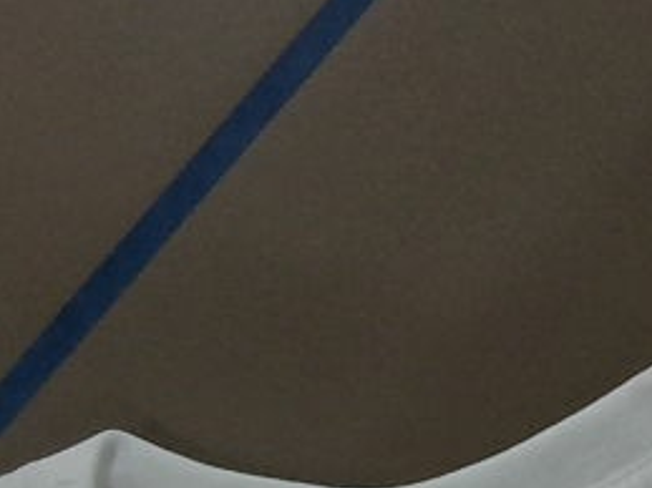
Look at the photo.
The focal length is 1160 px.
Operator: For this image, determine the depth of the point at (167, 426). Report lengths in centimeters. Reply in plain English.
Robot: The point at (167, 426) lies at roughly 30.7 centimeters from the camera.
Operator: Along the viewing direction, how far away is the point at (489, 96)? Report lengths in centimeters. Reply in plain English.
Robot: The camera is separated from the point at (489, 96) by 29.5 centimeters.
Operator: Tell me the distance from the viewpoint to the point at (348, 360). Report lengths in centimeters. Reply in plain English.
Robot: In this image, the depth of the point at (348, 360) is roughly 29.6 centimeters.
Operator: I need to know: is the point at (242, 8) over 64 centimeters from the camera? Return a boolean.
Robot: false
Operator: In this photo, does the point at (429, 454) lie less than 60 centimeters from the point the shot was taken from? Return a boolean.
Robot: true
